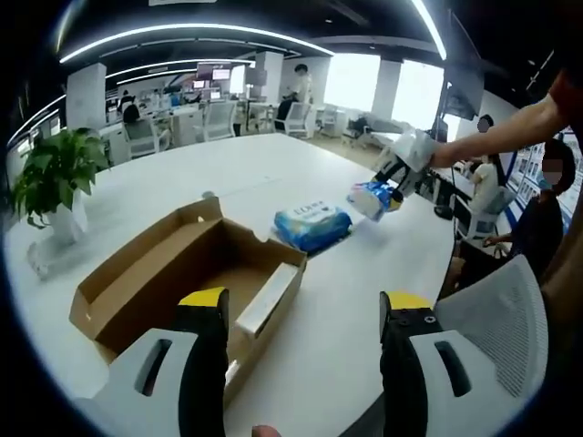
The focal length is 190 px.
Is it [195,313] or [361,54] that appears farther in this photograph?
[361,54]

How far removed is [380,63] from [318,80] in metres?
2.12

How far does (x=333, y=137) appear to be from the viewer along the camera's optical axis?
4.70m

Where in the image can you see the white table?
(355, 291)

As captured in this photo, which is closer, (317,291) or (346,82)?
(317,291)

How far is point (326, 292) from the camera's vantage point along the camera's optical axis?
30.8cm

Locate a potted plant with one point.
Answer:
[55,177]

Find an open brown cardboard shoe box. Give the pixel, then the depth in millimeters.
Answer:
[182,273], 235 millimeters

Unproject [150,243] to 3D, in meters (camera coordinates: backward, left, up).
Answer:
(-0.298, 0.298, -0.065)

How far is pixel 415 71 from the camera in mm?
3292

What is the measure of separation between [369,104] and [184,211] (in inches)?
216.42

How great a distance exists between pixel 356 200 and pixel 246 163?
48.7 cm

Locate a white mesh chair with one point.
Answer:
[496,309]

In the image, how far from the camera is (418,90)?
11.447ft

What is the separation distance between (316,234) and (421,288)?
0.833ft

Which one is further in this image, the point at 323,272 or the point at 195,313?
the point at 323,272

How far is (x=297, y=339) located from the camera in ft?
0.77

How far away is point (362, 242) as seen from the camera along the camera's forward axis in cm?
42.7

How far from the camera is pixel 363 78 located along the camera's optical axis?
14.057 ft

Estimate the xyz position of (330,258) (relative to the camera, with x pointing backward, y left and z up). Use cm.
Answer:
(-37.7, -6.1, -9.4)

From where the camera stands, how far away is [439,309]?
0.891 feet
